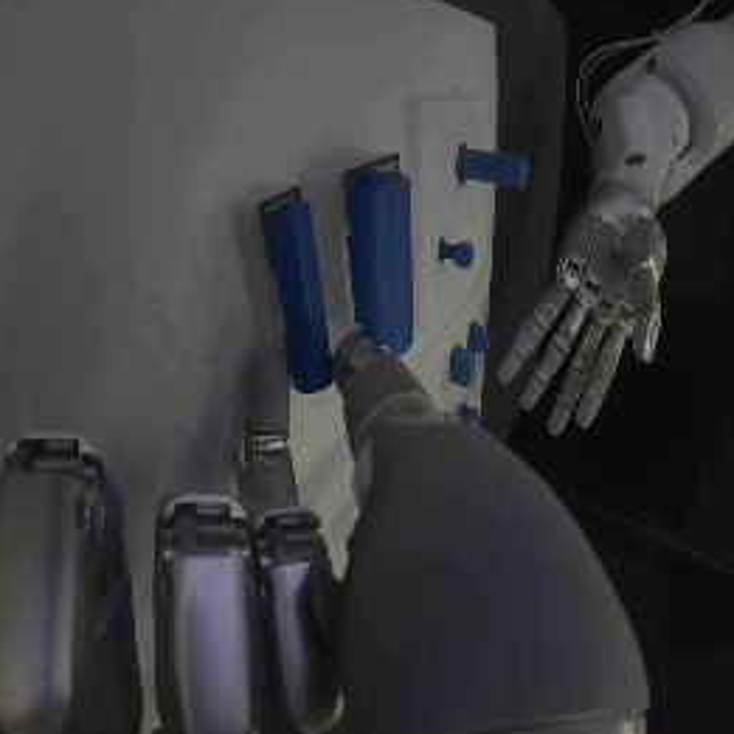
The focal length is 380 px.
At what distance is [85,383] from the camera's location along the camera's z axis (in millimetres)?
100

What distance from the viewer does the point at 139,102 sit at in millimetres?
99

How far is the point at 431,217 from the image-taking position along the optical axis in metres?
0.26

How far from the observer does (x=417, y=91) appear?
22.1 centimetres

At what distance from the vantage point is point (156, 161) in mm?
108

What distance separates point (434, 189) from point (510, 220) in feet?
0.74

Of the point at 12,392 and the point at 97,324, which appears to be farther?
the point at 97,324

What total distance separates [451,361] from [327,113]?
221 millimetres

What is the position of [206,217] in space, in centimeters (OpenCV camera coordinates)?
(-5.7, -4.6, 12.9)

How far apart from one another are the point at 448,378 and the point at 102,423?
0.30m

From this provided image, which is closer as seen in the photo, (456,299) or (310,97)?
(310,97)

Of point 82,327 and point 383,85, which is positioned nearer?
point 82,327

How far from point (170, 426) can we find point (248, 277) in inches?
2.25

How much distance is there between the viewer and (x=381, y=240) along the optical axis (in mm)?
172

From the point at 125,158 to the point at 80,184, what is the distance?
0.02m

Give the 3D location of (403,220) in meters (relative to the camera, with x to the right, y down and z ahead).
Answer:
(0.017, -0.055, 0.174)

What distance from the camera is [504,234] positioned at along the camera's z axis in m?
0.43

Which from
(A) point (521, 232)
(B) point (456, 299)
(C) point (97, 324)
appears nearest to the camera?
(C) point (97, 324)

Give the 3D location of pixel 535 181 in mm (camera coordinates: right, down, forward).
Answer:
(244, -224, 511)

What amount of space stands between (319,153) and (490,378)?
15.68 inches

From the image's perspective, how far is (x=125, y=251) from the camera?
106 millimetres

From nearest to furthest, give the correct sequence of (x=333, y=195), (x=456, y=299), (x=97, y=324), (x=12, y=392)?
(x=12, y=392)
(x=97, y=324)
(x=333, y=195)
(x=456, y=299)

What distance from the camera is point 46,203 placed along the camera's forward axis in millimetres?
82
